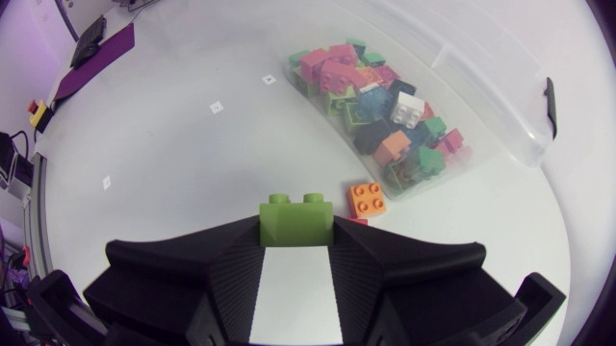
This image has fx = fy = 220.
* **the lime-green studded brick at pixel [295, 218] length estimate:** 1.3 inches.
